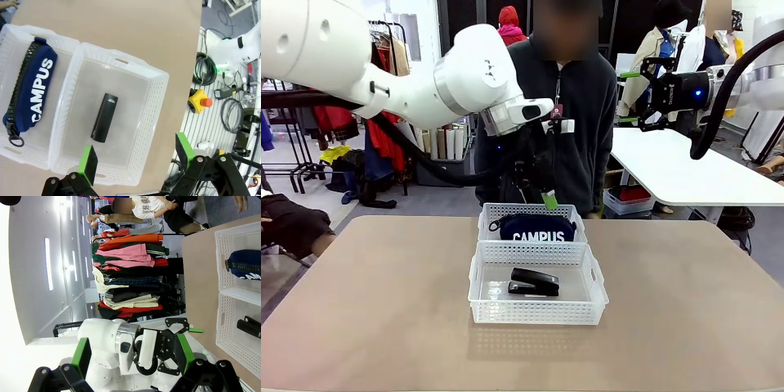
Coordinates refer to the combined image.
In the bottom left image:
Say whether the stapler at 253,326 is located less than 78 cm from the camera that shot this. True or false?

true

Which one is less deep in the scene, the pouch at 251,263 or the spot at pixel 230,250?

the pouch at 251,263

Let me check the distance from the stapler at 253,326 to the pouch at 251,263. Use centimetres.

~19.7 cm

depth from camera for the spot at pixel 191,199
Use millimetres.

~1459 mm

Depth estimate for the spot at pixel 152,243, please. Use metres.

~1.835 m

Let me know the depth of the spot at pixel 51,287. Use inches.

~120.0 in

